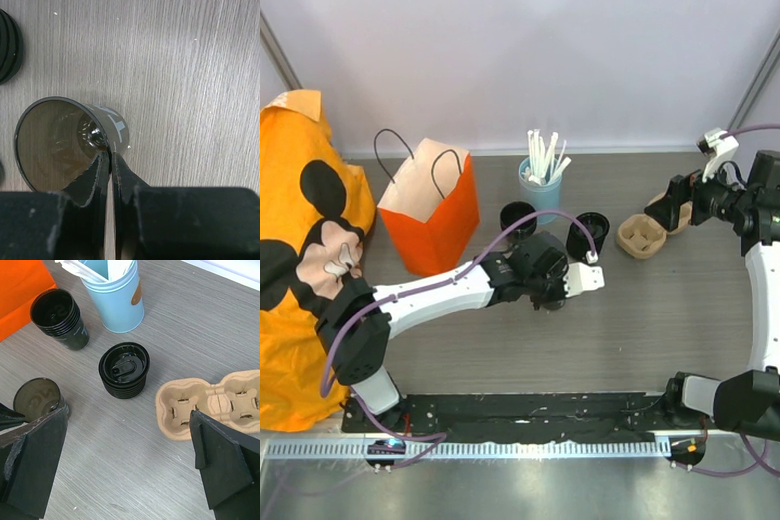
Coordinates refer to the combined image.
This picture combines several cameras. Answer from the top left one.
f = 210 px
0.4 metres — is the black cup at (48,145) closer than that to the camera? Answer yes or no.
yes
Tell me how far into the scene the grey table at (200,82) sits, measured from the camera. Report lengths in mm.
227 millimetres
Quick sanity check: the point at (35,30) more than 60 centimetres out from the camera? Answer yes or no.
no
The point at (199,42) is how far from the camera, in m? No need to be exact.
0.22 metres
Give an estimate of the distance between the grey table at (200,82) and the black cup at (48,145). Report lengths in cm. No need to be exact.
17 centimetres
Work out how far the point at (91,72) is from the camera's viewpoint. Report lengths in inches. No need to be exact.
10 inches
